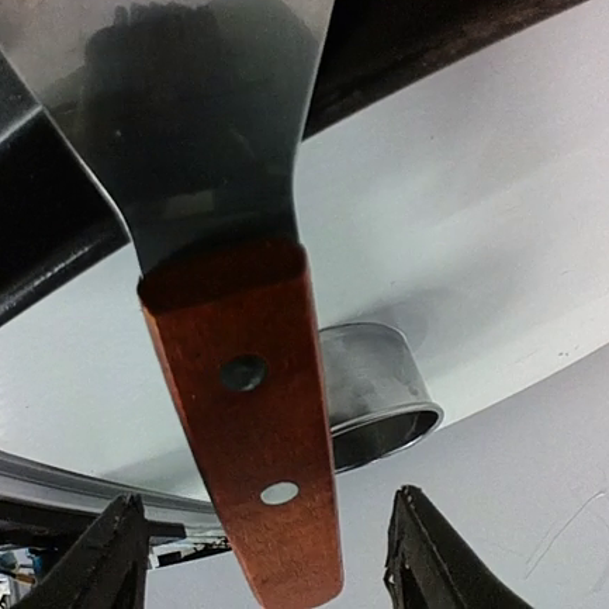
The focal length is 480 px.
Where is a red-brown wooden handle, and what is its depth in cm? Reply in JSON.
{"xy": [220, 307], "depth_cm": 5.8}
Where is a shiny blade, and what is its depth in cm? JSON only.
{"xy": [168, 47], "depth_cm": 4.9}
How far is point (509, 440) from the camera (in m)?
0.362
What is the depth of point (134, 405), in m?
0.171
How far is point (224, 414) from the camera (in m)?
0.067
